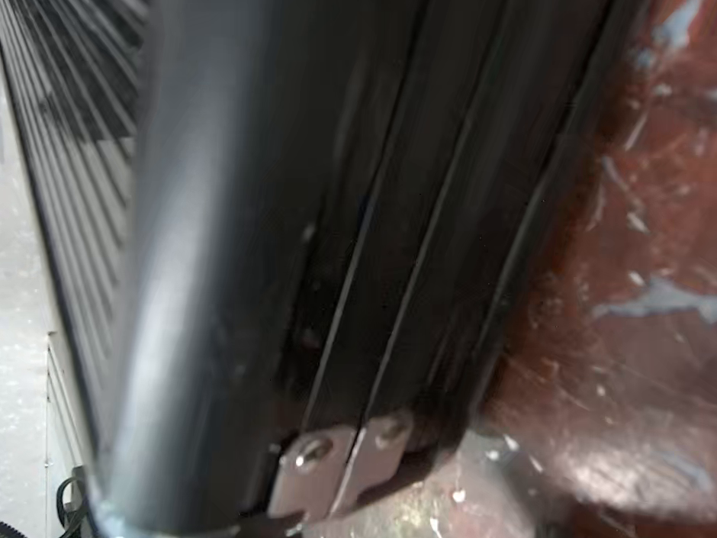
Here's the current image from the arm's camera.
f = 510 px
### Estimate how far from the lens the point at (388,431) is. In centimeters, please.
8.0 cm

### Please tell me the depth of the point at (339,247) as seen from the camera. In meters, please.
0.058 m

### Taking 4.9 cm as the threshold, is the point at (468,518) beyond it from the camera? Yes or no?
yes

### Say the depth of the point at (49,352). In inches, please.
24.8 in

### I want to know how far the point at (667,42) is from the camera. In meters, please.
0.073 m

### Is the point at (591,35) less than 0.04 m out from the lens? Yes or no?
no

